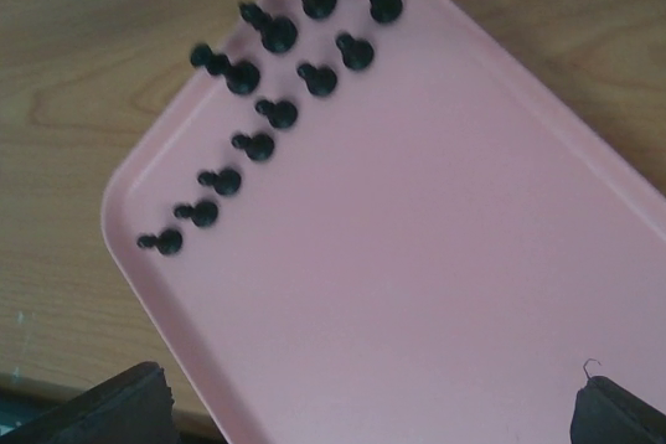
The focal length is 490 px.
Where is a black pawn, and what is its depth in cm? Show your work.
Position in the image: (357, 50)
Edge pixels: (350, 35), (363, 68)
Size in the image = √((363 − 350)² + (68 − 35)²) = 35 px
Real size ≈ 1.6 cm
Distance = focal length × real size ÷ size in the image = 490 × 1.6 ÷ 35 = 22.4 cm
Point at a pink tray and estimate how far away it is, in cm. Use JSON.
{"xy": [387, 314], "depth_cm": 22.7}
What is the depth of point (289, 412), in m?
0.243
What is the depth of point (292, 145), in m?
0.249
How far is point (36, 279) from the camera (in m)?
0.317
